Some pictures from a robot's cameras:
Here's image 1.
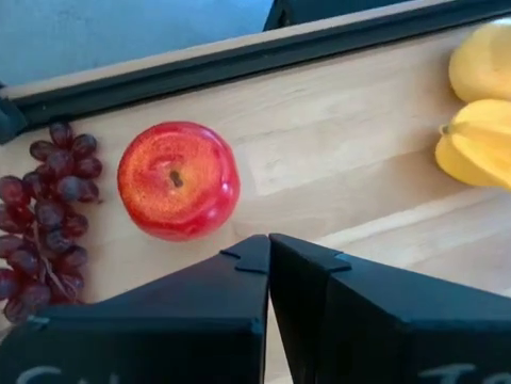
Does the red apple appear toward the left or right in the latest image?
Left.

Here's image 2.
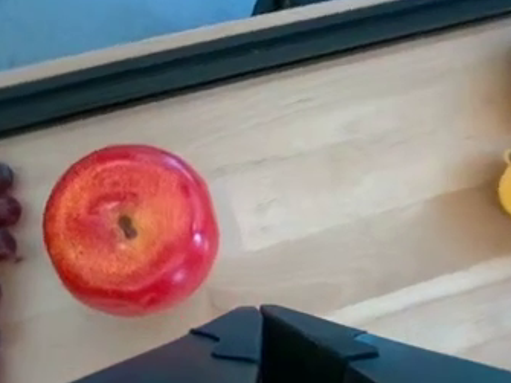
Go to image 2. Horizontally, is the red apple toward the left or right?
Left.

